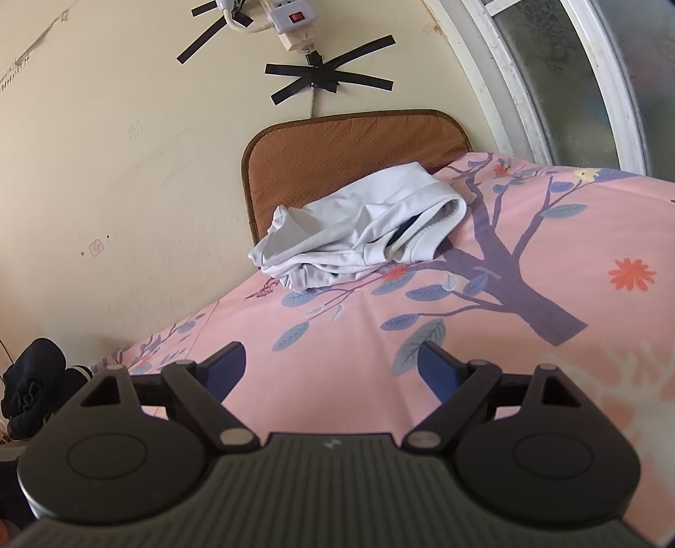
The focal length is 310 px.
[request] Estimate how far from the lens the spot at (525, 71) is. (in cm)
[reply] The camera is 36.8 cm from the spot at (525, 71).
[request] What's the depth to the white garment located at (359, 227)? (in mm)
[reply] 306 mm from the camera.
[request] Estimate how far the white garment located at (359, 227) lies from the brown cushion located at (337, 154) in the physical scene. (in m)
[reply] Looks like 0.203 m.
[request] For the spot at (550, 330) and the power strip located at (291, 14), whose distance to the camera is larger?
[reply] The power strip located at (291, 14), it's more distant.
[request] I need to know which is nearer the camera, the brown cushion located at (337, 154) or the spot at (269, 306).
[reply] The spot at (269, 306), by the look of it.
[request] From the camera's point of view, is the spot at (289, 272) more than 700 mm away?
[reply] no
